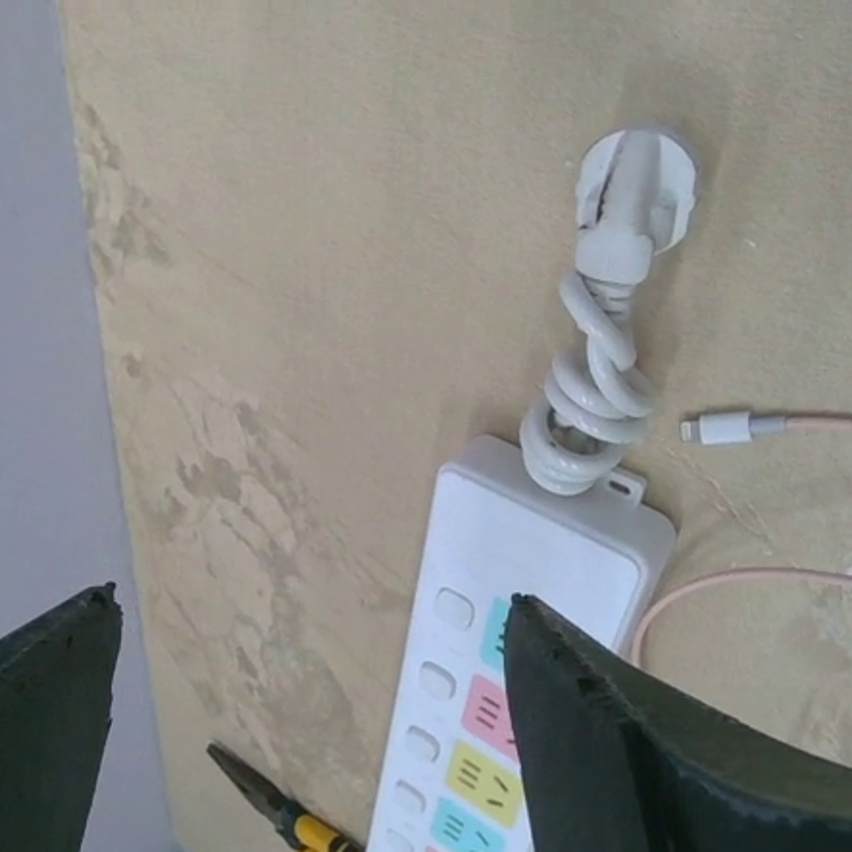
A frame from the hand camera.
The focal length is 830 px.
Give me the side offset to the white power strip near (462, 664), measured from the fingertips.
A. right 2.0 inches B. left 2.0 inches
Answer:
A
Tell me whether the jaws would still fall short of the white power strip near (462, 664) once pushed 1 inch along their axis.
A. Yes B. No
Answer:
A
